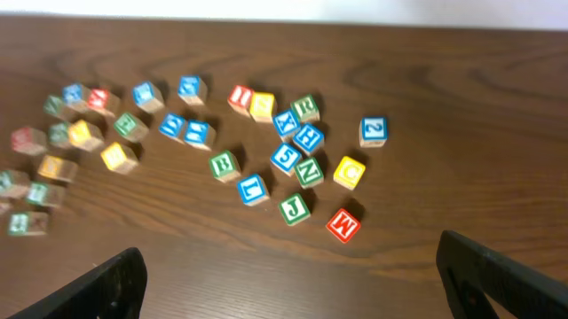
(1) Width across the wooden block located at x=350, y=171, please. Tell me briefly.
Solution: Approximately 3.1 cm.
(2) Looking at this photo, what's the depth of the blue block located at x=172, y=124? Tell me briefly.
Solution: Close to 40.9 cm.
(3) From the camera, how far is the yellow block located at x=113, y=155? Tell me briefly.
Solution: Roughly 41.3 cm.
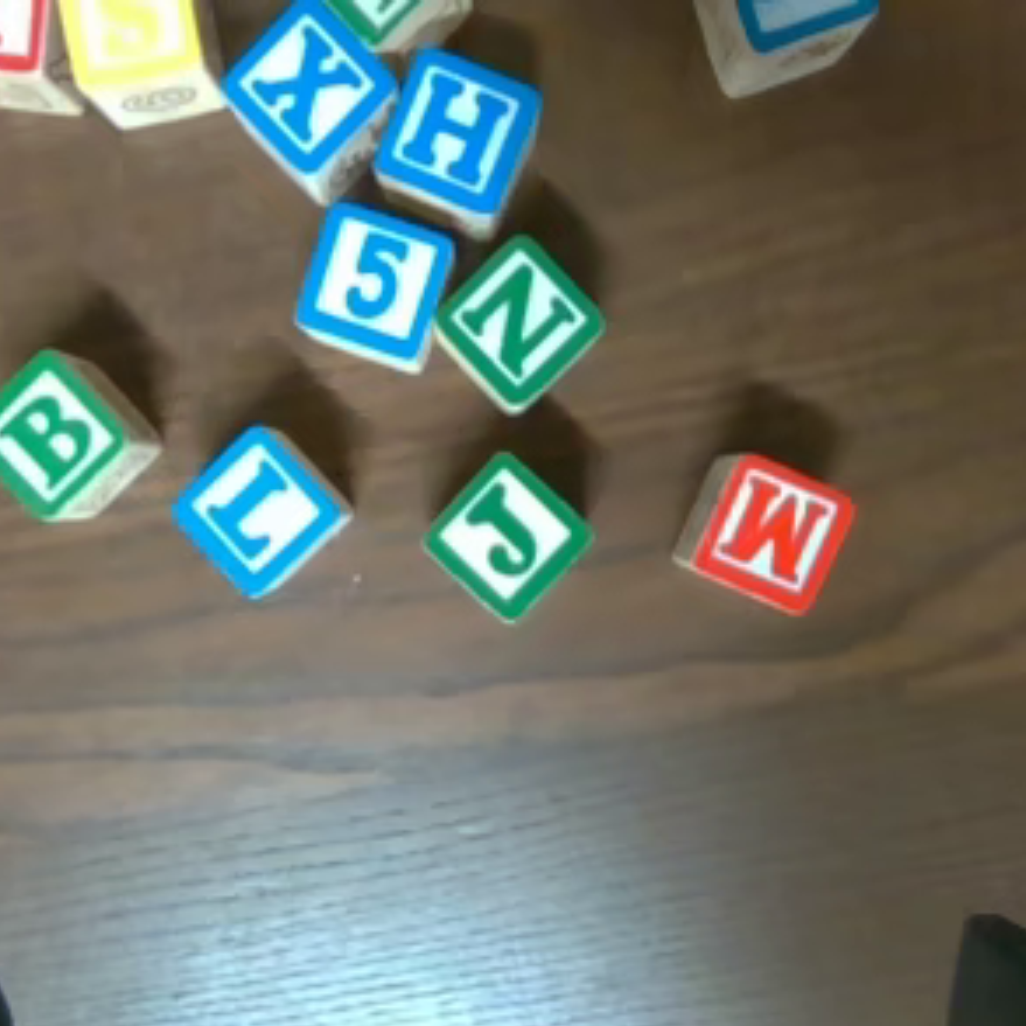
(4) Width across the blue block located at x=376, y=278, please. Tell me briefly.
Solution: Approximately 3.0 cm.
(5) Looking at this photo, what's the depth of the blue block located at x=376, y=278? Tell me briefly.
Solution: Close to 26.2 cm.
